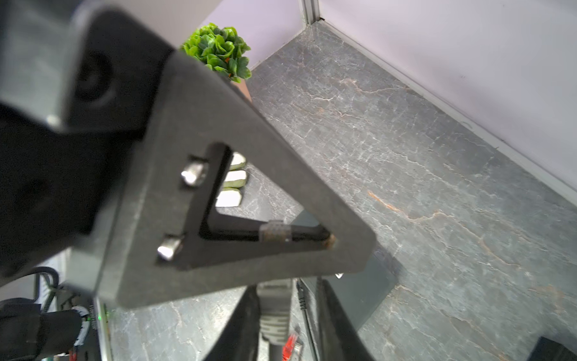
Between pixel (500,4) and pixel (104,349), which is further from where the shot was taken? pixel (104,349)
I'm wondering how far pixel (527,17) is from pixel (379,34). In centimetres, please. approximately 23.8 cm
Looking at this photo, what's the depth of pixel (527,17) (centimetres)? approximately 24.5 cm
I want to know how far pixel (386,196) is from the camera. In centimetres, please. approximately 35.9 cm
